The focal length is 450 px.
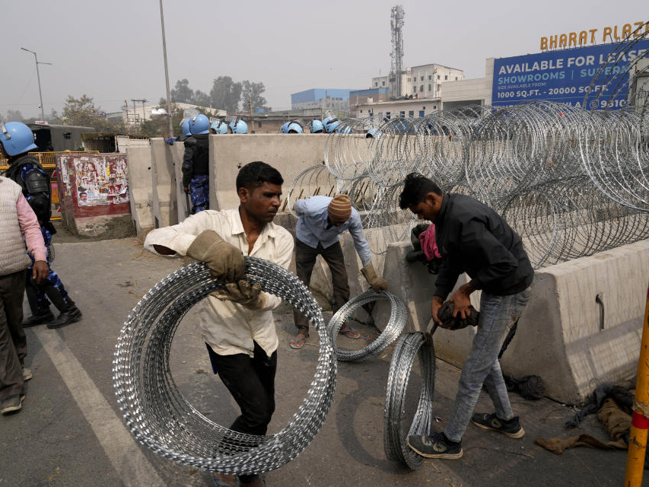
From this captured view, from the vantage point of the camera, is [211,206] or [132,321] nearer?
[132,321]

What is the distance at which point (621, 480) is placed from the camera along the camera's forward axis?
3.14 m

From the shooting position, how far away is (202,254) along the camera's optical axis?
7.24ft

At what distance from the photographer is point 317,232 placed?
554 cm

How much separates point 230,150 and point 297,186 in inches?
78.1

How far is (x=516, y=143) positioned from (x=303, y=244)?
149 inches

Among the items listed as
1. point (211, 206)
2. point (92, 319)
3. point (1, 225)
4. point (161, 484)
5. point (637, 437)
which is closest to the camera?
point (637, 437)

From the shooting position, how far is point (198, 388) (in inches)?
176

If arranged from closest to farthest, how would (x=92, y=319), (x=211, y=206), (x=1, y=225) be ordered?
(x=1, y=225) → (x=92, y=319) → (x=211, y=206)

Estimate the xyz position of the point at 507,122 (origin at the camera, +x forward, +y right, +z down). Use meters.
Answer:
(6.93, 2.82, -1.88)

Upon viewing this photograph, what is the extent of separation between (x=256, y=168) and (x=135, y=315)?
3.56 ft

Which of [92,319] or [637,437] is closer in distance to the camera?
[637,437]

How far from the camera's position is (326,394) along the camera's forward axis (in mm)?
2492

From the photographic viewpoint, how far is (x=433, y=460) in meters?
3.44

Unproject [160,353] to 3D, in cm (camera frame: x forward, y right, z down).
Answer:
(293, -106, 71)

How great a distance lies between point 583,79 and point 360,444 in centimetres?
3849

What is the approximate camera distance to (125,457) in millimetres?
3445

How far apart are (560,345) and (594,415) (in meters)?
0.65

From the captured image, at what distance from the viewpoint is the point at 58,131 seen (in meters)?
24.1

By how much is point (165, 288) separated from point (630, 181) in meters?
6.85

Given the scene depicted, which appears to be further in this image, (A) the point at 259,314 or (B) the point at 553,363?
(B) the point at 553,363

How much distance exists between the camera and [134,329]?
2635 millimetres

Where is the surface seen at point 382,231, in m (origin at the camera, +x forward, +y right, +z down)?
(7.22, 0.93, -0.19)
